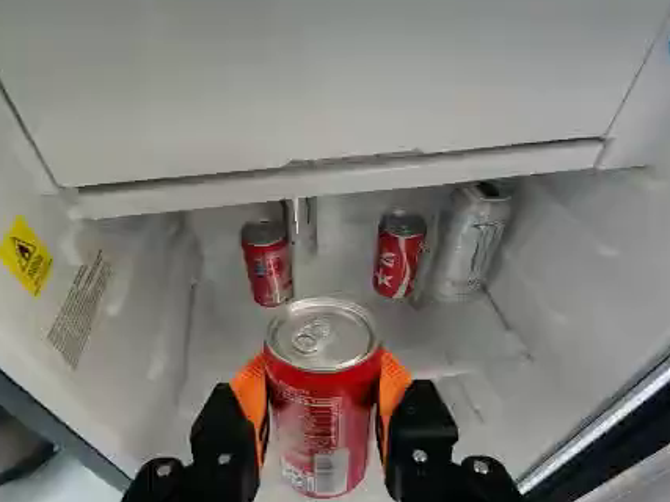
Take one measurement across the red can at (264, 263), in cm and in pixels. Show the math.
Actual size ~ 5.0 cm
Edge pixels: (246, 267), (289, 258)
Size in pixels = sqrt((289 - 246)**2 + (267 - 258)**2) = 44 px
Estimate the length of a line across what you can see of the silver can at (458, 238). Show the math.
Actual size ~ 6.8 cm
Edge pixels: (438, 231), (495, 252)
Size in pixels = sqrt((495 - 438)**2 + (252 - 231)**2) = 61 px
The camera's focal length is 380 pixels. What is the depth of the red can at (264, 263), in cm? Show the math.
Depth = focal length * actual size / size in pixels = 380 * 5.0 / 44 = 43.2 cm
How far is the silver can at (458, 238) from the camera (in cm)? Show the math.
Depth = focal length * actual size / size in pixels = 380 * 6.8 / 61 = 42.4 cm
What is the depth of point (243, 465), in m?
0.127
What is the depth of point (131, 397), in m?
0.280
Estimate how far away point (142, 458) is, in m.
0.287
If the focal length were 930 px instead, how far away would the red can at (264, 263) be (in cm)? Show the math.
Depth = focal length * actual size / size in pixels = 930 * 5.0 / 44 = 105.7 cm
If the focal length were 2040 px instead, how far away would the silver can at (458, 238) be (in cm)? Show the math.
Depth = focal length * actual size / size in pixels = 2040 * 6.8 / 61 = 227.4 cm
